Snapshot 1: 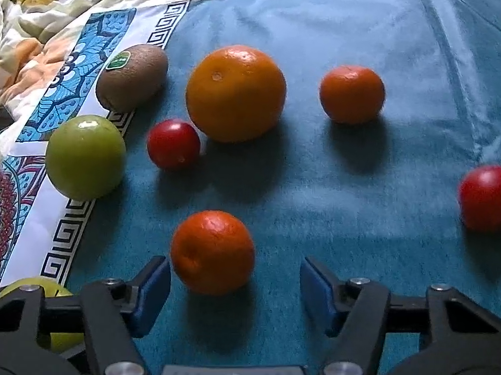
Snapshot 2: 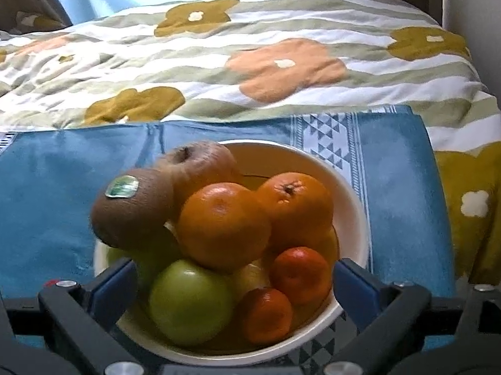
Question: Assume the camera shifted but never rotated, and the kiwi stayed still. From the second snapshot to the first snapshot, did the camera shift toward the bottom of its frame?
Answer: yes

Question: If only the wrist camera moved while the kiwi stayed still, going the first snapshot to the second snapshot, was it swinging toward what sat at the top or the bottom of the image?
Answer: the top

